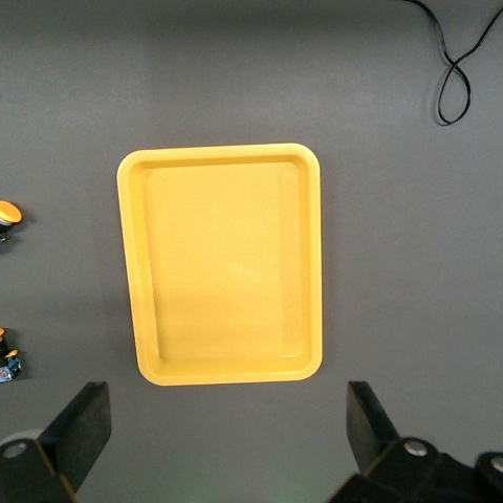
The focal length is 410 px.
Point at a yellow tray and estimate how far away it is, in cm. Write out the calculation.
Pixel: (220, 263)
Opposite edges: (217, 147), (227, 383)
Size in the image = sqrt((227 - 217)**2 + (383 - 147)**2) = 236 px
Physical size ~ 33.4 cm
Depth = focal length * physical size / size in the image = 410 * 33.4 / 236 = 58.0 cm
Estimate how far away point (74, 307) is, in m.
0.601
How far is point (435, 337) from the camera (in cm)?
60.3
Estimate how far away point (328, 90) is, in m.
0.535
